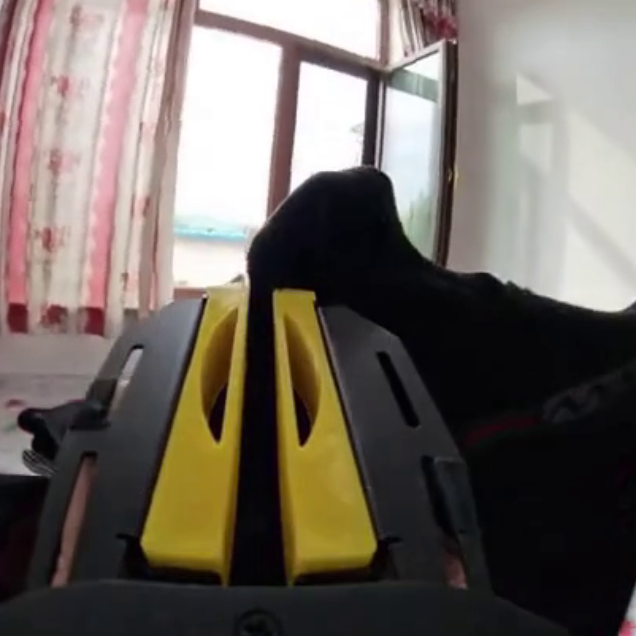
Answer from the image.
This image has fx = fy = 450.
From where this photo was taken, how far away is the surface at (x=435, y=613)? 52 millimetres
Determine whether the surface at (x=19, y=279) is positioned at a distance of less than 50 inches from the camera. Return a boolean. false
